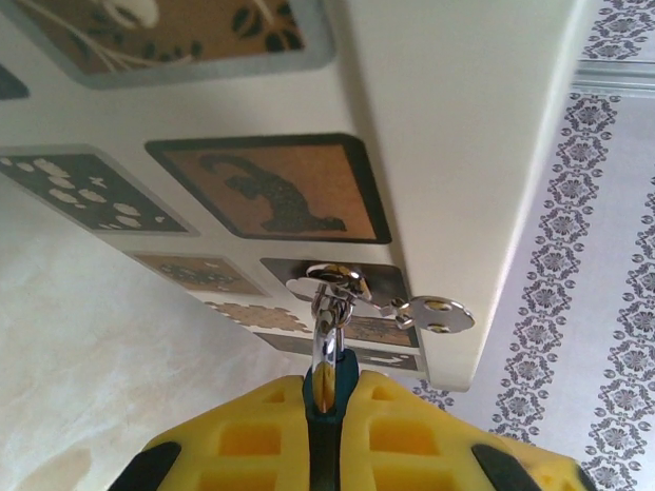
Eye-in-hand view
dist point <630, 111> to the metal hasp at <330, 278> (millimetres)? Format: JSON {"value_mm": 762}
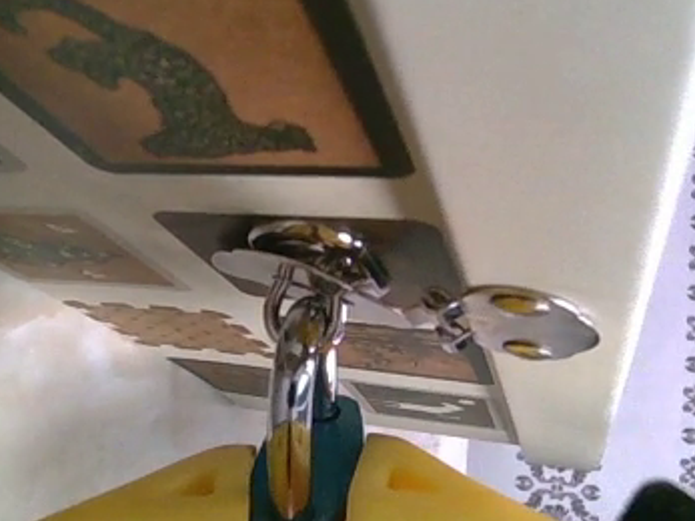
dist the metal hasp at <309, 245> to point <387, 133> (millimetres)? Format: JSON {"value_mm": 21}
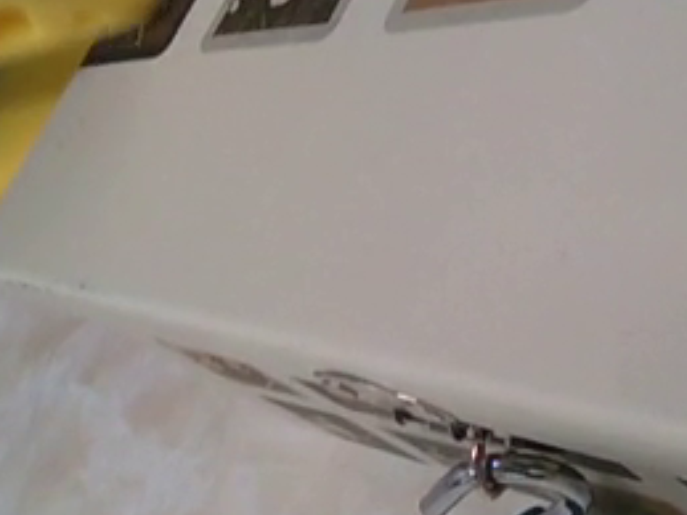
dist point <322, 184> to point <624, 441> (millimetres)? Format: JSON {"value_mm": 61}
